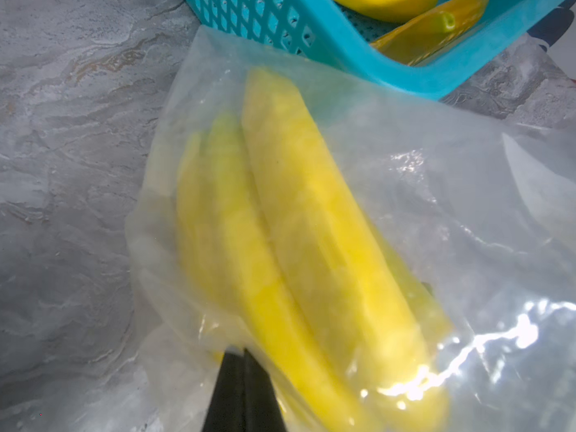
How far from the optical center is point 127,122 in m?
0.159

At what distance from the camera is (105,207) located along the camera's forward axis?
142 millimetres

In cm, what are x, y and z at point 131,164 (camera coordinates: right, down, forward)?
(-9.5, -2.9, 15.4)

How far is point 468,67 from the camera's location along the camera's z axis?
132mm

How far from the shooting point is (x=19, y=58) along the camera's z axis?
141mm

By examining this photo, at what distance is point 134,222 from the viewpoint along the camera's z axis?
147 millimetres

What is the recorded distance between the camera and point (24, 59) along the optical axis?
5.58 inches

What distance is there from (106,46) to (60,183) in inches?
3.75

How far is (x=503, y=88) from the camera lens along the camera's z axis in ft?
1.125

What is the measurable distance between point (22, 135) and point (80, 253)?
0.072 meters

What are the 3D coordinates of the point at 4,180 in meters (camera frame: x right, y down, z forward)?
(-0.151, -0.018, 0.124)

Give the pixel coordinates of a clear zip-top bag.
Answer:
(497,230)

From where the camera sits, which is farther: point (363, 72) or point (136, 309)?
point (136, 309)

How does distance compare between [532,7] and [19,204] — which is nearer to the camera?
[19,204]

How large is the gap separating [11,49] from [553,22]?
0.641 m

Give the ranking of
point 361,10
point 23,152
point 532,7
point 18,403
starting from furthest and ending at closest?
point 361,10 → point 532,7 → point 23,152 → point 18,403

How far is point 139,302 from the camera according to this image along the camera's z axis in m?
0.139

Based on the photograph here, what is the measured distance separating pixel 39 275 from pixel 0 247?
2.3 cm
